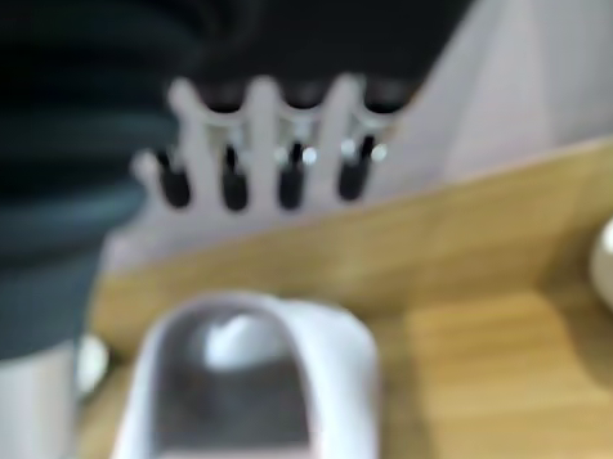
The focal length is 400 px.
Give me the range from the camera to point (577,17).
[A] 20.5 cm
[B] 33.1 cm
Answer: [B] 33.1 cm
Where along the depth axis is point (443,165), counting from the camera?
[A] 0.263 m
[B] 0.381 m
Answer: [B] 0.381 m
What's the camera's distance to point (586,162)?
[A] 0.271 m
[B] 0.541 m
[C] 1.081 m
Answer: [A] 0.271 m
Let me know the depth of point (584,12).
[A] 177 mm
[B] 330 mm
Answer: [B] 330 mm
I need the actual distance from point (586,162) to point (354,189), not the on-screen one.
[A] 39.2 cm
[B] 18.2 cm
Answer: [B] 18.2 cm
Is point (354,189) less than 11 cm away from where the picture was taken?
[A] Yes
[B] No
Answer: [B] No
